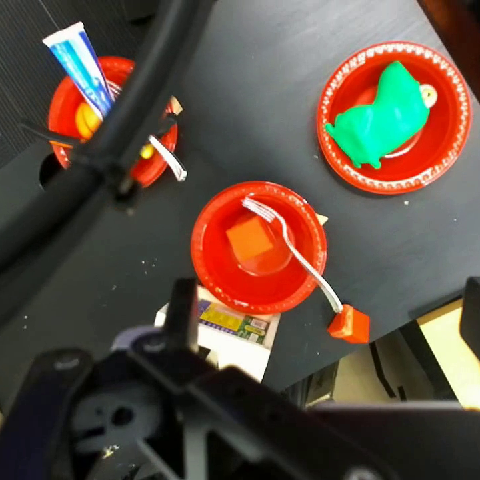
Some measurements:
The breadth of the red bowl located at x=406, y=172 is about 18 cm.
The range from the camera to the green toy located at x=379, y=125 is 58 cm.
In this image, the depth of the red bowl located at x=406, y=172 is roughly 62 cm.
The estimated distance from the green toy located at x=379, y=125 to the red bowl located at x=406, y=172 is 8 cm.
